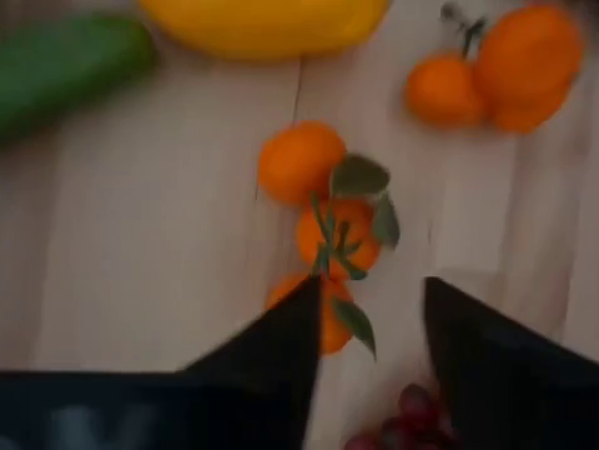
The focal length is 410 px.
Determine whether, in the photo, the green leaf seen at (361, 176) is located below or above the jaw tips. In the photo, the green leaf seen at (361, 176) is above the jaw tips.
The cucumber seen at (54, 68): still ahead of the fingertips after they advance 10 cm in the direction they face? No
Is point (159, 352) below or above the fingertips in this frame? In the frame, point (159, 352) is below the fingertips.
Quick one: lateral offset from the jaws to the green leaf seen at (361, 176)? 0.3 cm to the left, more or less.
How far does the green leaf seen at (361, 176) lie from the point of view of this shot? Its depth is about 17.4 cm.
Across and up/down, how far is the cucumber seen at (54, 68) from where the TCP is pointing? Needs 13.3 cm to the left and 6.1 cm up to point at the cucumber seen at (54, 68).
